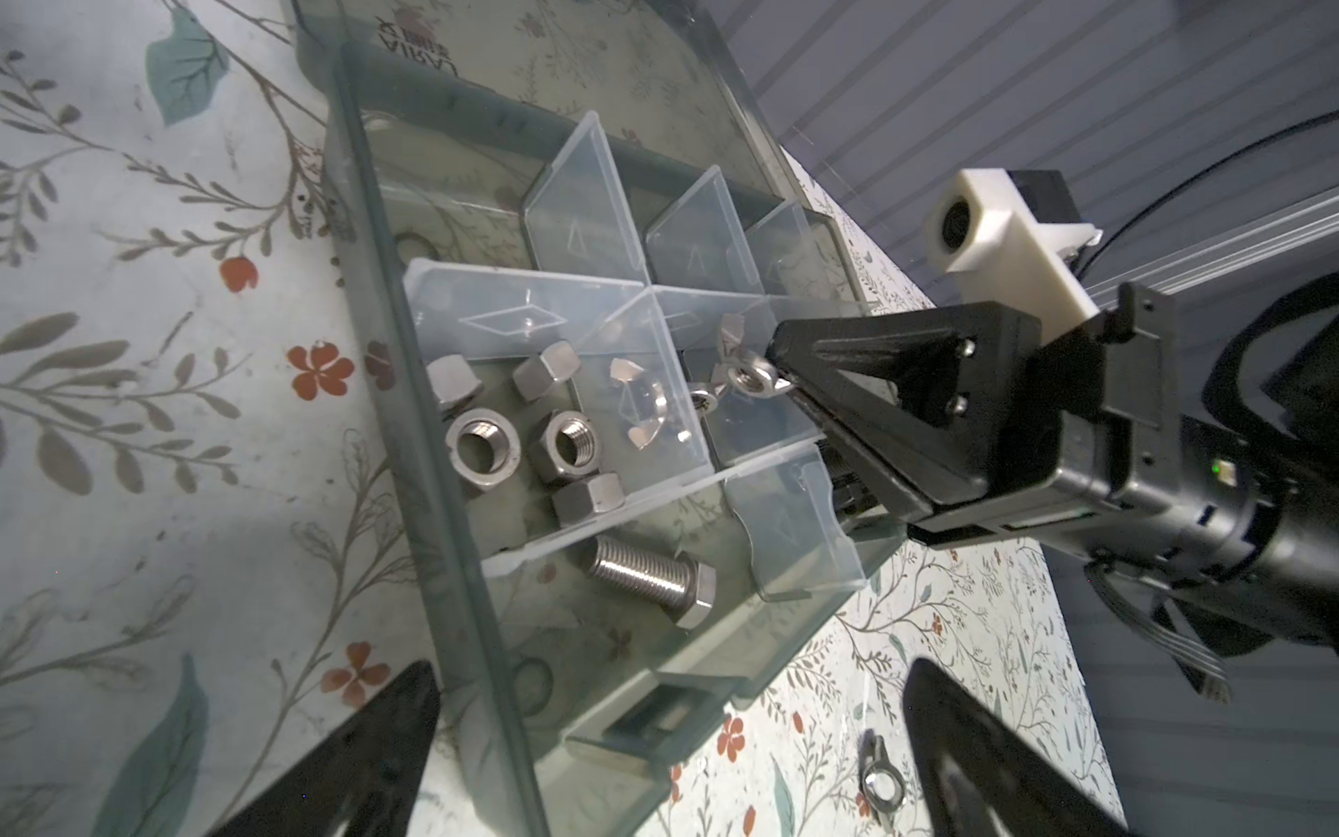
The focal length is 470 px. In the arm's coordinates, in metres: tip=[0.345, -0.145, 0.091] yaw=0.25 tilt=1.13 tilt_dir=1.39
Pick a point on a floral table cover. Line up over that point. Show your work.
Floral table cover: at (211, 608)
Going straight down, the gripper lands at: (511, 684)
Gap right in the picture ≈ -0.075 m
Gap up in the picture ≈ 0.015 m
Picture right, in the arm's axes = (cos(yaw), sin(yaw)) = (cos(0.25), sin(0.25)) = (0.969, 0.247)
Picture up, in the arm's axes = (-sin(yaw), cos(yaw)) = (-0.247, 0.969)
Move = gap right × picture right + gap up × picture up = -0.075 × (0.969, 0.247) + 0.015 × (-0.247, 0.969) = (-0.076, -0.004) m
New position = tip + move = (0.345, -0.145) + (-0.076, -0.004) = (0.269, -0.149) m
Length of the move = √((-0.076)² + (-0.004)²) = 0.076 m
Already lined up (within 0.02 m)? 0.076 ≥ 0.02, so no
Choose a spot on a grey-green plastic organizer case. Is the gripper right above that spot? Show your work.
Grey-green plastic organizer case: at (579, 719)
Going straight down, the gripper lands at: (511, 684)
Gap right in the picture ≈ 0.026 m
Gap up in the picture ≈ -0.009 m
Picture right, in the arm's axes = (cos(yaw), sin(yaw)) = (cos(0.25), sin(0.25)) = (0.969, 0.247)
Picture up, in the arm's axes = (-sin(yaw), cos(yaw)) = (-0.247, 0.969)
Move = gap right × picture right + gap up × picture up = 0.026 × (0.969, 0.247) + (-0.009) × (-0.247, 0.969) = (0.027, -0.002) m
New position = tip + move = (0.345, -0.145) + (0.027, -0.002) = (0.372, -0.147) m
Length of the move = √(0.027² + (-0.002)²) = 0.027 m
Lined up (within 0.02 m)? 0.027 ≥ 0.02, so no
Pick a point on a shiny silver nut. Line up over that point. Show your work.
Shiny silver nut: at (555, 364)
Going straight down, the gripper lands at: (511, 684)
Gap right in the picture ≈ -0.013 m (measured in the arm's xy plane; from this camera angle, the point appears right of the landing spot)
Gap up in the picture ≈ 0.091 m
Picture right, in the arm's axes = (cos(yaw), sin(yaw)) = (cos(0.25), sin(0.25)) = (0.969, 0.247)
Picture up, in the arm's axes = (-sin(yaw), cos(yaw)) = (-0.247, 0.969)
Move = gap right × picture right + gap up × picture up = -0.013 × (0.969, 0.247) + 0.091 × (-0.247, 0.969) = (-0.035, 0.085) m
New position = tip + move = (0.345, -0.145) + (-0.035, 0.085) = (0.310, -0.060) m
Length of the move = √((-0.035)² + 0.085²) = 0.092 m
Already lined up (within 0.02 m)? 0.092 ≥ 0.02, so no
